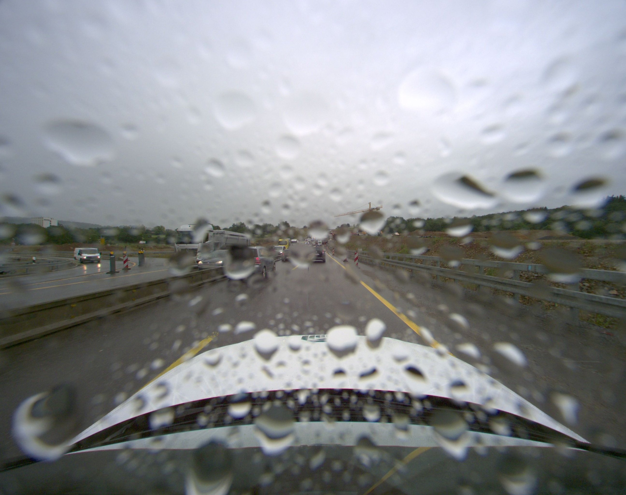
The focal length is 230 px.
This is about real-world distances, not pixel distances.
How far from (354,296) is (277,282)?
26.9 feet

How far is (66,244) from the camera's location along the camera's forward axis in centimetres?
7869

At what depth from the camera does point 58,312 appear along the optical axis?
173 inches

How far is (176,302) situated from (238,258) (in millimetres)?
3770

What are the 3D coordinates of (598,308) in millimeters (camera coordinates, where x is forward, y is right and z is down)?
(3938, 4730, 1026)

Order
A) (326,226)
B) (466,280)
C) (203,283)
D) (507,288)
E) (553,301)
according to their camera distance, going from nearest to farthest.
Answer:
(553,301), (507,288), (466,280), (203,283), (326,226)

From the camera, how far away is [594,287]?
7.87 m

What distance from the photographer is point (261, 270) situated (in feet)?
36.1

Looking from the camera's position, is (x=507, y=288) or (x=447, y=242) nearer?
(x=507, y=288)

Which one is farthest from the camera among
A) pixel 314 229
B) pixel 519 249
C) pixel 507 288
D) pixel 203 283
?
pixel 314 229

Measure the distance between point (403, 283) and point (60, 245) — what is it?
4357 inches

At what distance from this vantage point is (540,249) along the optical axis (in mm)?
13184

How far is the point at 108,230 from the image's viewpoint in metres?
18.2

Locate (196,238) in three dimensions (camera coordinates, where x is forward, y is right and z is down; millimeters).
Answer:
(20640, -10658, -683)

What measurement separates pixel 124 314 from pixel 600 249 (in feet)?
60.8

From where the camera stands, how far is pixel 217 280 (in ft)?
35.7

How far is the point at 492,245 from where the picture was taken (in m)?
17.7

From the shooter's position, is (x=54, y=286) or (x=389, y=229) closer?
(x=54, y=286)

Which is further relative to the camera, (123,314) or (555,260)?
(555,260)

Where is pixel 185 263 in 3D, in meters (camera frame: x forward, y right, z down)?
(18.50, -10.40, 1.32)

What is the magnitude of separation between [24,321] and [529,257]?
62.7ft

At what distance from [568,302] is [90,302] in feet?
31.6

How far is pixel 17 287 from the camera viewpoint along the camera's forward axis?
33.5 feet
